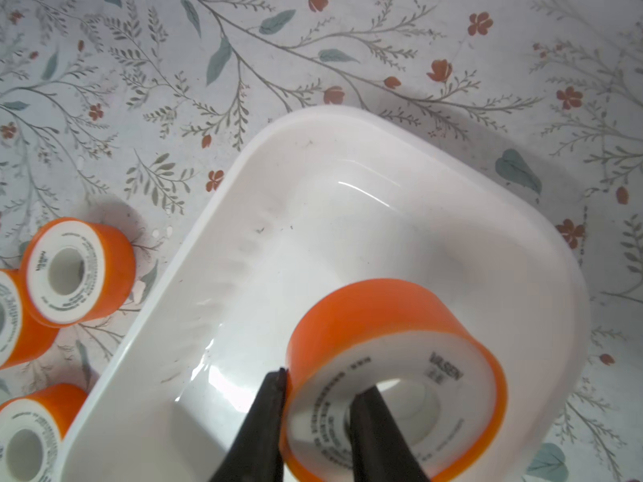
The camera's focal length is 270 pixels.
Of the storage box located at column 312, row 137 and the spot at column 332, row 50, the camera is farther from the spot at column 332, row 50.
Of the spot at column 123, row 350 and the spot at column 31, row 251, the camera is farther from the spot at column 31, row 251.
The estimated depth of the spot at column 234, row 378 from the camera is 18.6 cm.
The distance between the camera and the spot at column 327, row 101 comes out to 19.8 cm.
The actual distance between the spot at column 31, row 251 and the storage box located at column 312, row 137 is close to 22.6 cm.
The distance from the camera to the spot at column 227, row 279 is 17.6 cm.
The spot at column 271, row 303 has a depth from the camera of 18.6 cm.
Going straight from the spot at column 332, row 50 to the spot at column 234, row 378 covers 23.2 cm.
